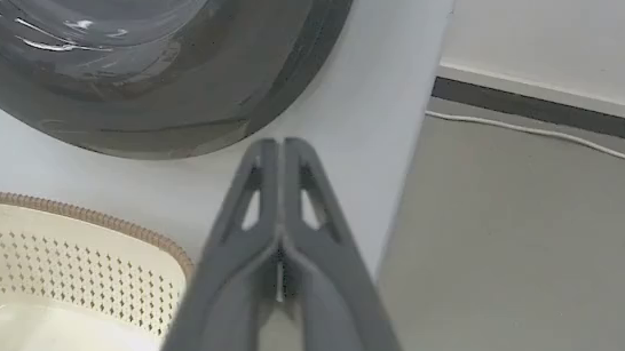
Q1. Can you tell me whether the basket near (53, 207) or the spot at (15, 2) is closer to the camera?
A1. the spot at (15, 2)

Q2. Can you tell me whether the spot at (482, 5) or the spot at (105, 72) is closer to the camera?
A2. the spot at (105, 72)

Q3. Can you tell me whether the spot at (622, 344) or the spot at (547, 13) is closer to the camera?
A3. the spot at (622, 344)

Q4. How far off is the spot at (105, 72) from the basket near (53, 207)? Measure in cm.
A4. about 18.6 cm

